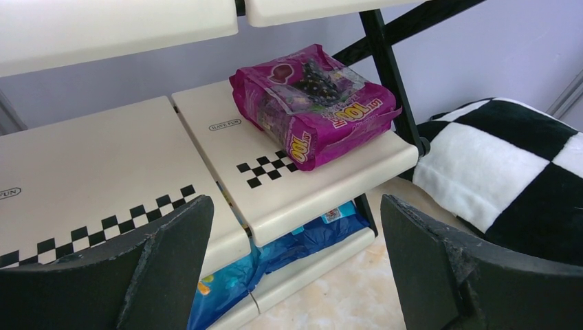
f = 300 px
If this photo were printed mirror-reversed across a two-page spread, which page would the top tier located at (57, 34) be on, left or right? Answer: Right.
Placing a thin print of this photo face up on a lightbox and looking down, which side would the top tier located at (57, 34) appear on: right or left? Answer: Left.
